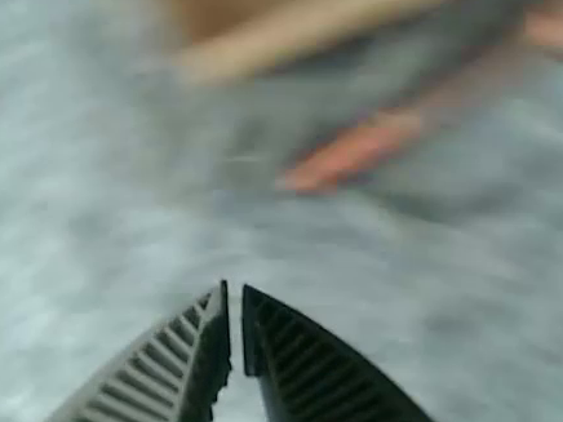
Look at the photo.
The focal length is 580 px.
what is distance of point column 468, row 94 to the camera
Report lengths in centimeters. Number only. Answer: 13.9
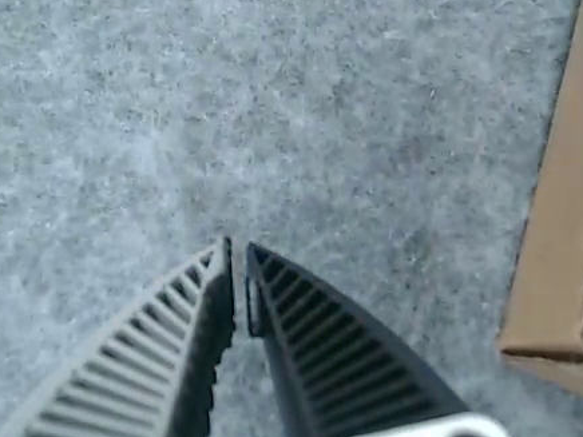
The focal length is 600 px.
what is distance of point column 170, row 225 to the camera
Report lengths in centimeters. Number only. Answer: 16.5
